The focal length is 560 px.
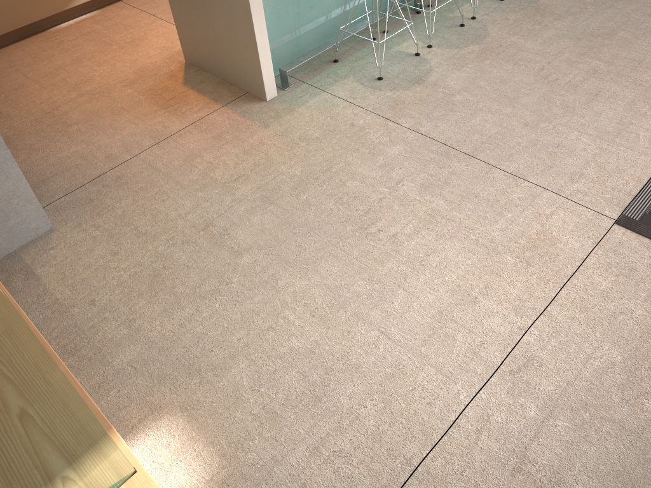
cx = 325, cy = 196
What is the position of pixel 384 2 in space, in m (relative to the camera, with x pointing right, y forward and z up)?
(0.40, 3.79, 1.31)

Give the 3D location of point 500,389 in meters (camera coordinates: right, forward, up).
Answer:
(0.55, 1.77, -0.61)

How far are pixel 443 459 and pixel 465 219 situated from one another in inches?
39.5

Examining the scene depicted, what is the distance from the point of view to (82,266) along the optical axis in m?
2.32

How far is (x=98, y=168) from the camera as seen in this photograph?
111 inches

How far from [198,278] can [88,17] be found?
2936 mm

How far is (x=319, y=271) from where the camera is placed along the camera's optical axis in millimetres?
2198

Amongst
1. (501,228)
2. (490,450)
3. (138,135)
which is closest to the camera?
(490,450)

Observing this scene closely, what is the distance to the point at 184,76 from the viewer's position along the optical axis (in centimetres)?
345

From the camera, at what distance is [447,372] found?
1.83 meters

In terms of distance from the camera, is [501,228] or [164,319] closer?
[164,319]

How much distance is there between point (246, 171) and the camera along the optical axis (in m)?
2.70

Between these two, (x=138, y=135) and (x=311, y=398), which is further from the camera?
(x=138, y=135)

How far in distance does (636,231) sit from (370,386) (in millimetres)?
1240

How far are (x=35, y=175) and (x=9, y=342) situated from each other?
2012 millimetres

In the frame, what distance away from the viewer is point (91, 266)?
2316mm

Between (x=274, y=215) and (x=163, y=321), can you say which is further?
(x=274, y=215)

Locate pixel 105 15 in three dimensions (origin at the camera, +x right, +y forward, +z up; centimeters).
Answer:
(-167, 425, 137)

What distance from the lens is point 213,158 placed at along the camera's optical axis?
9.18 feet

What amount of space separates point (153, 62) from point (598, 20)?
9.31 ft

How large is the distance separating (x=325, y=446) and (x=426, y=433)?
0.30m

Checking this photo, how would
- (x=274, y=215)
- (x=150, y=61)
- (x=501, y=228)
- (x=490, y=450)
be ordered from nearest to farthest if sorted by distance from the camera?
(x=490, y=450) < (x=501, y=228) < (x=274, y=215) < (x=150, y=61)

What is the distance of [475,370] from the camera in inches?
72.0
